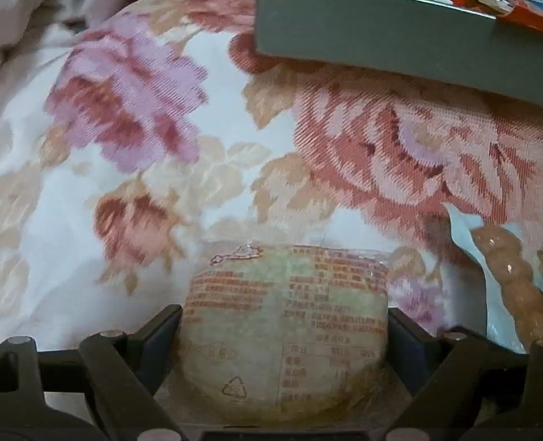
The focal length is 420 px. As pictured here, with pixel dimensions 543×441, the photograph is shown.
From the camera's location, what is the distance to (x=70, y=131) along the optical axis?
0.685ft

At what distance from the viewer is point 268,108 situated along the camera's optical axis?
22.0 centimetres

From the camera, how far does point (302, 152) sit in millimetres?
221

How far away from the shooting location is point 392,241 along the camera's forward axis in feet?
0.642

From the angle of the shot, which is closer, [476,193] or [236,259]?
[236,259]

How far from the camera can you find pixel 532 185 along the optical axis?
0.206 meters

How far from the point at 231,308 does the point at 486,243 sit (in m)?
0.124

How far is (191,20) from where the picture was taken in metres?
0.222

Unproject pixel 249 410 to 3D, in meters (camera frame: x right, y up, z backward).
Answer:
(-0.007, -0.056, -0.116)

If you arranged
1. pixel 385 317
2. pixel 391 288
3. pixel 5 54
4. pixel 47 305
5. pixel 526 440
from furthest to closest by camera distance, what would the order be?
pixel 5 54, pixel 391 288, pixel 47 305, pixel 385 317, pixel 526 440

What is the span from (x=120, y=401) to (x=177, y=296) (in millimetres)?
95

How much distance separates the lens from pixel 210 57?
8.52 inches

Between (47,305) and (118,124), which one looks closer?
(47,305)

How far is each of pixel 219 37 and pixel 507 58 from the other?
0.486 ft

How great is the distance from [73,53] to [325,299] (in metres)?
0.207

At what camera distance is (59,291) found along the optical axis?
0.527 ft

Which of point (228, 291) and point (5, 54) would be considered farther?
point (5, 54)

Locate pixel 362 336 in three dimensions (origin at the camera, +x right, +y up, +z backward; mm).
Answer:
(28, -36, -125)

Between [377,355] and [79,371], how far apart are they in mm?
85

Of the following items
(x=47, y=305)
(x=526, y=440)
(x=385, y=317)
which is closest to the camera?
(x=526, y=440)

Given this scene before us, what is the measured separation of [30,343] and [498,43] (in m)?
0.198

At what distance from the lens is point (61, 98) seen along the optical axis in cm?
22.0

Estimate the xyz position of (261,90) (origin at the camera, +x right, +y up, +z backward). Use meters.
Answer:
(-0.005, 0.069, -0.218)
